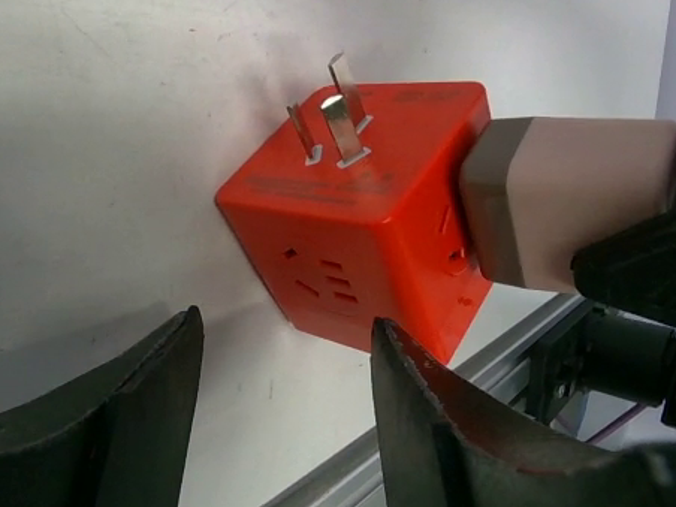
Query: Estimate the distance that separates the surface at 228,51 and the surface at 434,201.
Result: 7.1 cm
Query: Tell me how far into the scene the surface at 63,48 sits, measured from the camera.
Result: 12.5 cm
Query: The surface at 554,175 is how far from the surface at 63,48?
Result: 11.1 cm
